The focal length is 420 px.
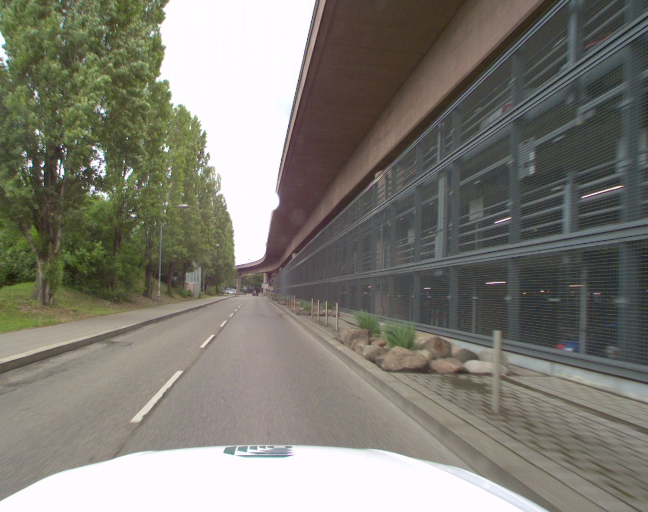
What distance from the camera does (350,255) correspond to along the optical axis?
2320 cm

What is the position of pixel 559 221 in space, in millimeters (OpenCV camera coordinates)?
(3868, -544, 7985)

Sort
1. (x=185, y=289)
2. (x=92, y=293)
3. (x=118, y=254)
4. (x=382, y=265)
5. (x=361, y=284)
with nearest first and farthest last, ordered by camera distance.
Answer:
(x=382, y=265), (x=361, y=284), (x=92, y=293), (x=118, y=254), (x=185, y=289)

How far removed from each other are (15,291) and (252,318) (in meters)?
11.8

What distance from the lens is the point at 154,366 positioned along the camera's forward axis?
7.84 metres

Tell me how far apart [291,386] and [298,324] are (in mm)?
11101

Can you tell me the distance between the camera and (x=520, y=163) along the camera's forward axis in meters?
8.66

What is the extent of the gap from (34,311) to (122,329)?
642 cm

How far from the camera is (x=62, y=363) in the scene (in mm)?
7799

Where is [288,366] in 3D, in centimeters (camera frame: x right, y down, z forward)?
(-75, 214, 813)

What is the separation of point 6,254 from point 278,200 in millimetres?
25395

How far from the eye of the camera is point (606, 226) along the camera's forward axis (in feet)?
21.7

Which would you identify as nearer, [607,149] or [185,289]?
[607,149]

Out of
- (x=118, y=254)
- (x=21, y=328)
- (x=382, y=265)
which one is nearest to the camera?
(x=21, y=328)

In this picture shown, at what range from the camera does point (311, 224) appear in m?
45.9

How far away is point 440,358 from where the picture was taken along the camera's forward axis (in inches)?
295

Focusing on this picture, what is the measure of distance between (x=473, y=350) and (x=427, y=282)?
464 centimetres

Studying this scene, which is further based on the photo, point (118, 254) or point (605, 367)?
point (118, 254)

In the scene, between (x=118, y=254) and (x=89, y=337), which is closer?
(x=89, y=337)

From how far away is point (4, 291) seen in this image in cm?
1775

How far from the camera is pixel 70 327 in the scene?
13623 mm

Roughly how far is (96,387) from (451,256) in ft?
28.5

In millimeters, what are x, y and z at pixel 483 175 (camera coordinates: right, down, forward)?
(3325, -1690, 10000)
